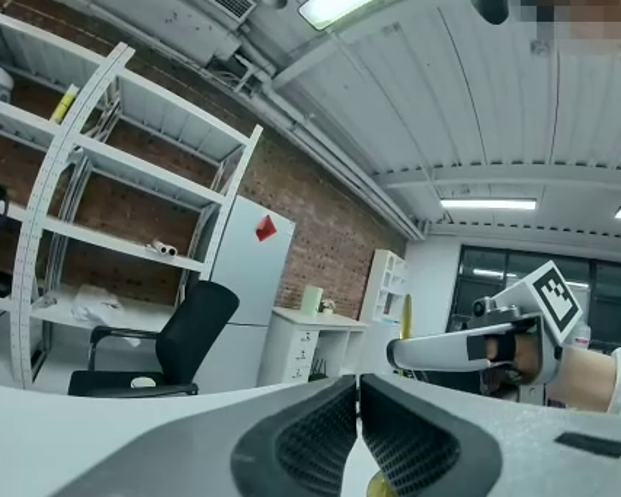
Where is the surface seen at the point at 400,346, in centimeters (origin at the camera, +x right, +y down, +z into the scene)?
(7.1, 8.0, 15.7)

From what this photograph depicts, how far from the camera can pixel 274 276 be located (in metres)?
1.69

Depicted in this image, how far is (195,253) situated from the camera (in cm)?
170.1

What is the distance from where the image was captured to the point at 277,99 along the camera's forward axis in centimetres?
179.4

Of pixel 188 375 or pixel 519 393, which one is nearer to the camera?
pixel 519 393

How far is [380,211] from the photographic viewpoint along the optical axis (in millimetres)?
3545

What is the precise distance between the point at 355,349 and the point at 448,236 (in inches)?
117.12

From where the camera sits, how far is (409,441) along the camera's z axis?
0.06m

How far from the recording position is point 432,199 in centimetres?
328.8

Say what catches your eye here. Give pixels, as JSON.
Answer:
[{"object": "yellow bowl", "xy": [383, 490]}]

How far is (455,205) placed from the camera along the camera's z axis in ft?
8.09

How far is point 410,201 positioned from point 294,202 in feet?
7.42

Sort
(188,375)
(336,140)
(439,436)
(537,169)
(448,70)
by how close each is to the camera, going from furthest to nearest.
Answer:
1. (336,140)
2. (537,169)
3. (448,70)
4. (188,375)
5. (439,436)

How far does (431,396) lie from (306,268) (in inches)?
104.69

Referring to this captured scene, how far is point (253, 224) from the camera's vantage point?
5.109 feet

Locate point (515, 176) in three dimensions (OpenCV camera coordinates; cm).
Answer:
(217.5, -85.8, 172.2)

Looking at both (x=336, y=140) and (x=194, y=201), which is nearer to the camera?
(x=194, y=201)

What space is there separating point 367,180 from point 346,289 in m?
1.61
